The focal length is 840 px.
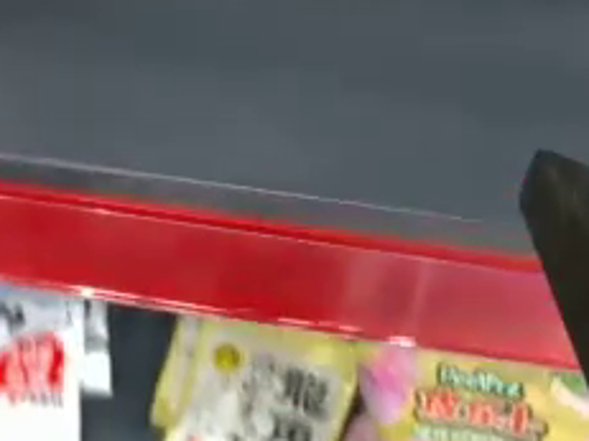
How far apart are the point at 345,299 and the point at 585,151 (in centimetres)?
10.5

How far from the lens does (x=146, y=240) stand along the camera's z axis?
284mm

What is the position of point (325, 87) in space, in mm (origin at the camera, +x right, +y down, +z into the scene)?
(11, -51, 334)

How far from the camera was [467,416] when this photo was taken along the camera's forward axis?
58.9cm

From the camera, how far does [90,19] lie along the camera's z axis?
13.67 inches

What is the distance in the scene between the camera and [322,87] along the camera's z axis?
13.13 inches

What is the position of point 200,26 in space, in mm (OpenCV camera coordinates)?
(-40, -81, 351)

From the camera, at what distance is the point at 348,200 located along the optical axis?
0.29 m

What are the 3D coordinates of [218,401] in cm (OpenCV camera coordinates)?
(-6.2, 14.5, 67.5)

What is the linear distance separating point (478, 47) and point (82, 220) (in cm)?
17.9

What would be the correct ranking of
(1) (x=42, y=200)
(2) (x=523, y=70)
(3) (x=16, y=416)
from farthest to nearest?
1. (3) (x=16, y=416)
2. (2) (x=523, y=70)
3. (1) (x=42, y=200)

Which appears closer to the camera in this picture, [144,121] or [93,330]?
[144,121]

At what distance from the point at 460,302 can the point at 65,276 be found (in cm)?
13.4

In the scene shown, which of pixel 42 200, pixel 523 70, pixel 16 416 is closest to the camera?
pixel 42 200

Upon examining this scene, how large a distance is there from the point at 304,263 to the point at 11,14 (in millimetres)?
170

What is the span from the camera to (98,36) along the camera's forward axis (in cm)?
34.0

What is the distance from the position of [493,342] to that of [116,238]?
132mm

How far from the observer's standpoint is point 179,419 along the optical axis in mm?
663

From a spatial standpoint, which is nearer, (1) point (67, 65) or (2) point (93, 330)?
(1) point (67, 65)

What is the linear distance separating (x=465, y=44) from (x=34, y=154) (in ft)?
0.59

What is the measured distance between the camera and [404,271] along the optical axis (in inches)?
11.36

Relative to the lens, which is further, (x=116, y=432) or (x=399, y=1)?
(x=116, y=432)

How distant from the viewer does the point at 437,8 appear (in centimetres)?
37.4
